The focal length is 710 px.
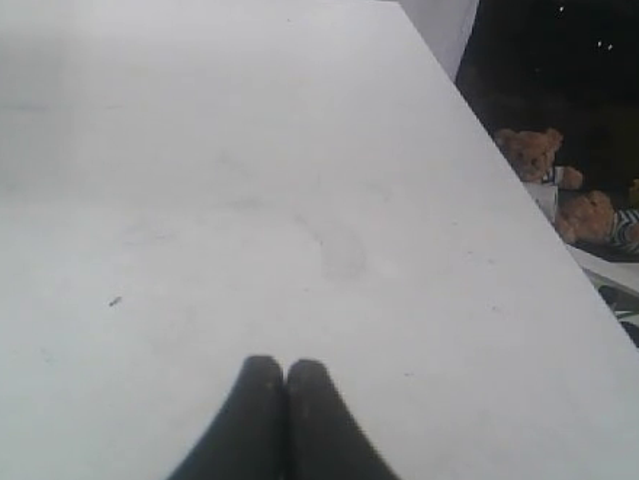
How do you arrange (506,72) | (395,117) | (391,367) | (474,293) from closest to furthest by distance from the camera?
(391,367) < (474,293) < (395,117) < (506,72)

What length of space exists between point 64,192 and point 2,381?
13.5cm

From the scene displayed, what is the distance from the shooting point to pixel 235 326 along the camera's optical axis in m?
0.341

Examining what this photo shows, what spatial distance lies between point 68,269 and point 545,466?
23.6 centimetres

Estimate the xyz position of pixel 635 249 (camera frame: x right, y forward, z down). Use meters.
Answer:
(0.674, 1.578, 0.019)

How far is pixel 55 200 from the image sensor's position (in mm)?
392

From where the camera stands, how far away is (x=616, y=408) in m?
0.343

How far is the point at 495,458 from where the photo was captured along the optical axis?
30.8 centimetres

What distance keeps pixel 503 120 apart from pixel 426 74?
146.5cm

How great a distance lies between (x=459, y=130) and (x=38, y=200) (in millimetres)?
303

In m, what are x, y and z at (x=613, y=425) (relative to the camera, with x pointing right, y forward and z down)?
(0.132, 0.334, 0.083)

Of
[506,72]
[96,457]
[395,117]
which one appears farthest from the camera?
[506,72]

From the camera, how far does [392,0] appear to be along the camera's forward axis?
31.28 inches

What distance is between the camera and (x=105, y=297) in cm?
34.1

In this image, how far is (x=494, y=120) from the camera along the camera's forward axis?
198.7 centimetres

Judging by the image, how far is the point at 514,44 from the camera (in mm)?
2390

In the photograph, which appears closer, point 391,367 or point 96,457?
point 96,457

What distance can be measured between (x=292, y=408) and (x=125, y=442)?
20.6cm

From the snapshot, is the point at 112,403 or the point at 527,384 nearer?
the point at 112,403

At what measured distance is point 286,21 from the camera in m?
0.648

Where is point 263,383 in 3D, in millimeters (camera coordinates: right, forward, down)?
(-8, 106, 21)

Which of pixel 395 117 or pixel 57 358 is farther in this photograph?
pixel 395 117

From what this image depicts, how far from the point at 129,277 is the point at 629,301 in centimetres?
118.4
